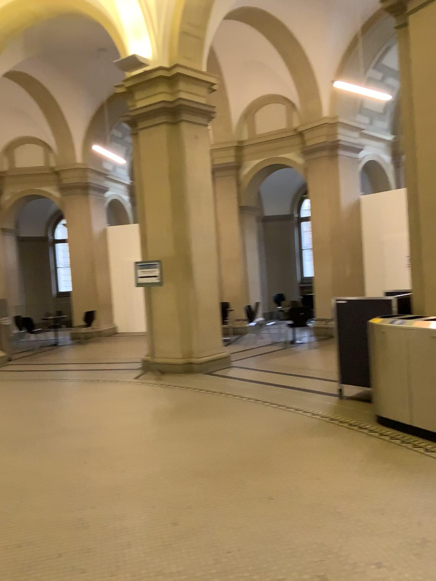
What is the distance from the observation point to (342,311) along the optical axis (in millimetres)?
4957

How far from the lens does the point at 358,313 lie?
4.86m

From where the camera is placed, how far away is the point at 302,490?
334 centimetres

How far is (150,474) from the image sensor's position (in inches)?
148

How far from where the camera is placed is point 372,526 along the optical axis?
9.32ft

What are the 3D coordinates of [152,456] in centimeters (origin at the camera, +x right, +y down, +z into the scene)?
(-57, 143, 414)

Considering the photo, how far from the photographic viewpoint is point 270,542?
9.02 feet

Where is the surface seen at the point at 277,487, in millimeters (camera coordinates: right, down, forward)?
(408, 1398, 3400)

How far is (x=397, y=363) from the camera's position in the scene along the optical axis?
4.26m

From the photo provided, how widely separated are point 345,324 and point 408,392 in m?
0.99

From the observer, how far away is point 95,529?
3.02 metres

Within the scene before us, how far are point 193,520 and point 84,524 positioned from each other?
70 cm

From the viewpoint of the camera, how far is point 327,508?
10.1 ft

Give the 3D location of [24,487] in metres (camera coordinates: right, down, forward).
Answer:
(-1.48, 1.52, 3.69)
